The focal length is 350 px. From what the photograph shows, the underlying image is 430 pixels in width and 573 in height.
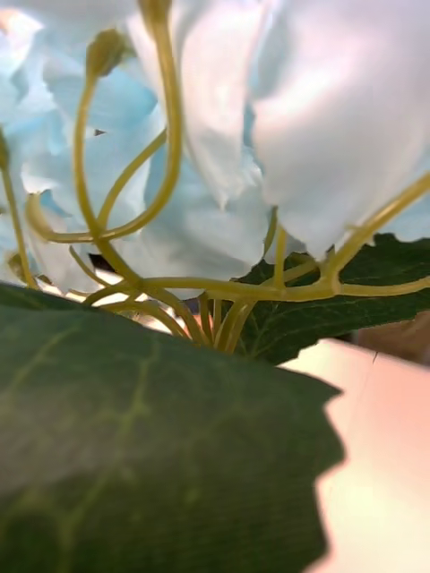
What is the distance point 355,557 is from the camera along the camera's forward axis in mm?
339

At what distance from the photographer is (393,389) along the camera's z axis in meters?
0.430

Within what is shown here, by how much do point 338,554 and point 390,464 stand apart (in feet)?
0.350

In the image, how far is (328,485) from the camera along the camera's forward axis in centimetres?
38.4

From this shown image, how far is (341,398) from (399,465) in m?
0.091

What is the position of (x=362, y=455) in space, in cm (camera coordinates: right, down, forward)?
(17.1, 18.9, 39.4)

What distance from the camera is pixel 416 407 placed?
0.411 meters

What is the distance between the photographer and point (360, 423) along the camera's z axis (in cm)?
41.6

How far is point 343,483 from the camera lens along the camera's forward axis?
14.99 inches

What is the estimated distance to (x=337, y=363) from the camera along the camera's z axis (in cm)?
47.1

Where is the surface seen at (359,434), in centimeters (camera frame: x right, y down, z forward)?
(17.4, 17.2, 40.8)

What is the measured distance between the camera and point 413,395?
1.379 ft

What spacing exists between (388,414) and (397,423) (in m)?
0.013

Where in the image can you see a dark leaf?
(134, 448)
